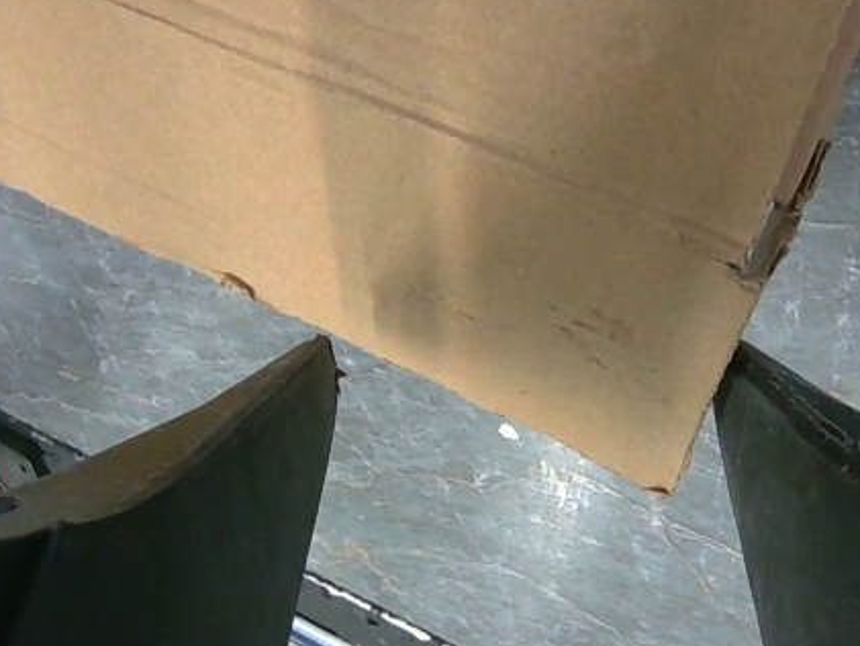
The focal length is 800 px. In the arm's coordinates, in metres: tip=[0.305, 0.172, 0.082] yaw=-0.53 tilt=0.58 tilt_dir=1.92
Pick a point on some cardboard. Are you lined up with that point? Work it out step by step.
Cardboard: pixel (464, 64)
Where the gripper would land: (521, 360)
Error right in the picture ~ -0.005 m
Error up in the picture ~ 0.056 m
Picture right, in the arm's axes = (cos(yaw), sin(yaw)) = (cos(-0.53), sin(-0.53)) = (0.863, -0.506)
Picture up, in the arm's axes = (-sin(yaw), cos(yaw)) = (0.506, 0.863)
Move = error right * picture right + error up * picture up = -0.005 * (0.863, -0.506) + 0.056 * (0.506, 0.863) = (0.024, 0.051) m
New position = tip + move = (0.305, 0.172) + (0.024, 0.051) = (0.329, 0.223) m
Distance to move = sqrt(0.024**2 + 0.051**2) = 0.056 m
Lined up (within 0.02 m)? 0.056 >= 0.02, so no
